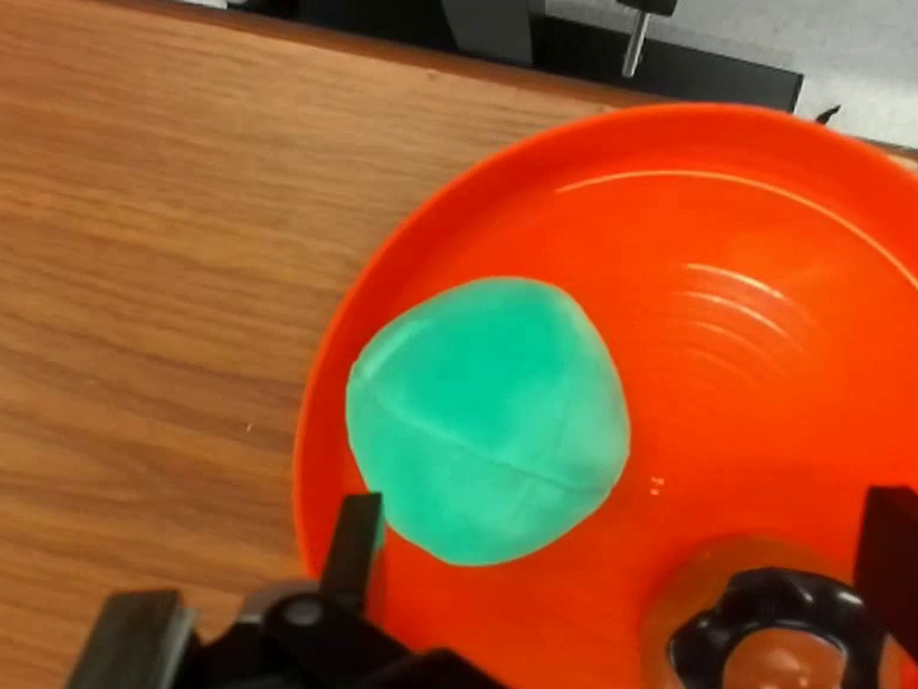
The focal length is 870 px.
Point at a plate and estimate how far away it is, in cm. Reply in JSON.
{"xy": [861, 392], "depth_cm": 22.2}
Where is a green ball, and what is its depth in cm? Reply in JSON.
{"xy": [486, 415], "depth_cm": 18.2}
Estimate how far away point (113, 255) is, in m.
0.24
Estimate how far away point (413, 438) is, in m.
0.19
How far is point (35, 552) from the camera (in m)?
0.25
